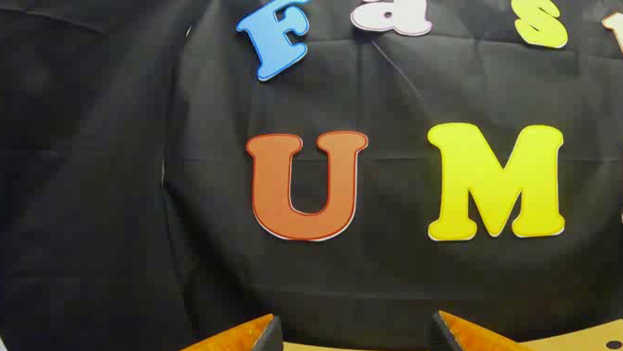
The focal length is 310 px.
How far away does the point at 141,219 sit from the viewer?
0.697 m

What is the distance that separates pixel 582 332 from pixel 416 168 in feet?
2.290

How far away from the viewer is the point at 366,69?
26.30 inches

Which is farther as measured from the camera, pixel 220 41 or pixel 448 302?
pixel 220 41

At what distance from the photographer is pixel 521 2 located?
54.5 centimetres

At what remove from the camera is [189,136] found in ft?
2.528

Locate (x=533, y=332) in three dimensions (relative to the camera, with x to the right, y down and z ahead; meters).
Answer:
(0.532, 0.443, 0.488)

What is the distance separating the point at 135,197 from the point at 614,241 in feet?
4.071

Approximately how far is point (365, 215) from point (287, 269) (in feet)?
0.777

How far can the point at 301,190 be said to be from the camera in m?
0.688

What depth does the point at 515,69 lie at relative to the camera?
55.1 cm

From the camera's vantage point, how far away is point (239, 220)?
72.2 cm

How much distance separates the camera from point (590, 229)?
461 millimetres

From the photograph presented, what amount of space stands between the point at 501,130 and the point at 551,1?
0.552m

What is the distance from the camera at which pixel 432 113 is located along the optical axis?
598 millimetres

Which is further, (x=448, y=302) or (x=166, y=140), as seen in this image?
(x=166, y=140)

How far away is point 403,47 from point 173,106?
2.120 ft

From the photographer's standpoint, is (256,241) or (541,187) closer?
(541,187)

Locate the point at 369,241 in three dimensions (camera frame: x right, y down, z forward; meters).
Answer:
(0.124, 0.161, 0.621)

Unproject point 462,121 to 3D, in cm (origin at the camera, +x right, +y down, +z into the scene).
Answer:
(32.0, -13.9, 57.7)

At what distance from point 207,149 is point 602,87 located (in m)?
1.075
